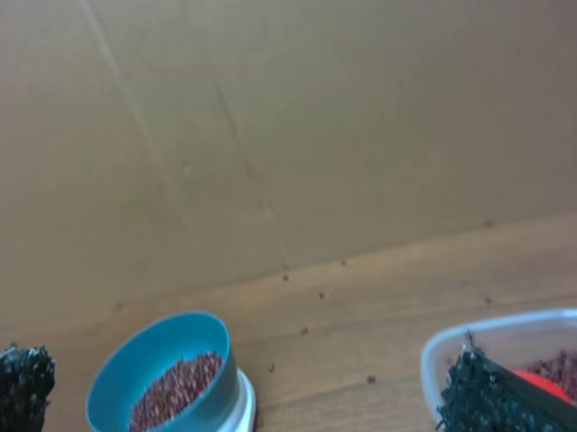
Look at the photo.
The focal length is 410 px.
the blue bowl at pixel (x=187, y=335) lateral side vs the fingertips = Left.
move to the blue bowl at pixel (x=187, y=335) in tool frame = Left by 84 mm, then down by 271 mm, then forward by 336 mm.
